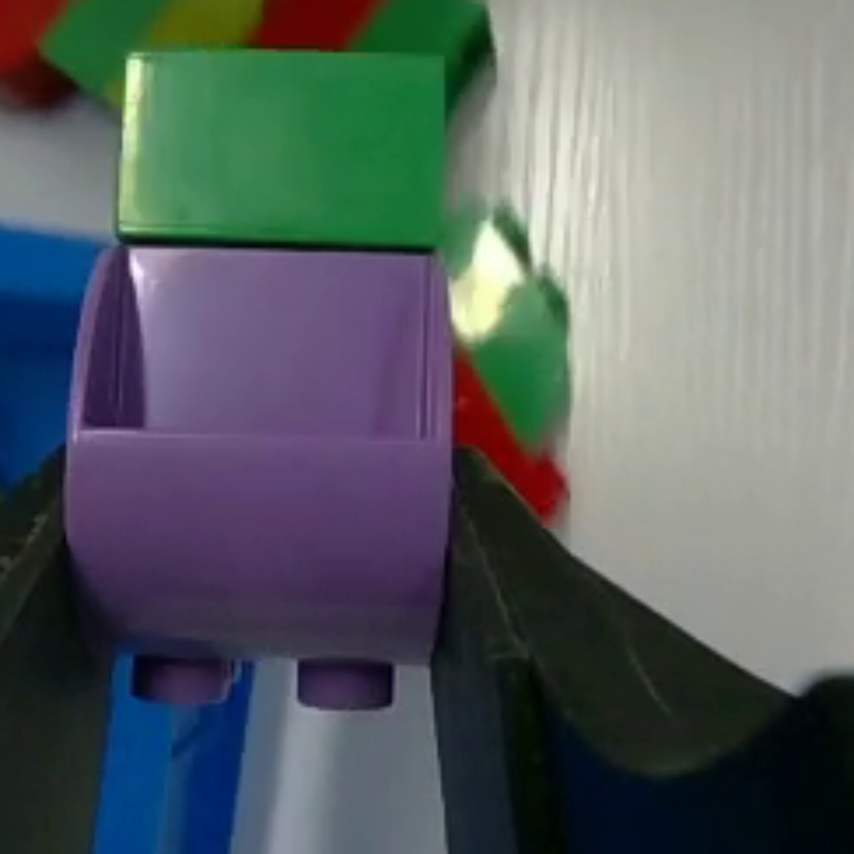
The width of the purple lego is 32 millimeters.
Relative to the camera, the purple lego sits at a depth of 127 millimeters.
